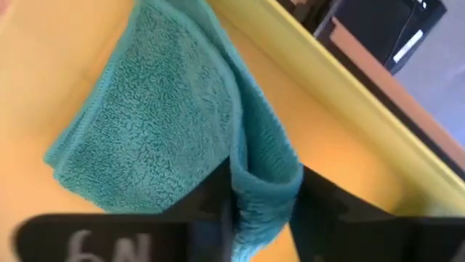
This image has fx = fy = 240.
- How far must the arm move sideways so the gripper is aligned with the folded teal towel at (x=167, y=124)?
- Left by 5.2 cm.
- How far to go forward till I'm level with the folded teal towel at (x=167, y=124)?
- Approximately 4.7 cm.
- What vertical jog, in the gripper's own frame, puts the fingertips in line with the folded teal towel at (x=167, y=124)?
- Up by 0.7 cm.
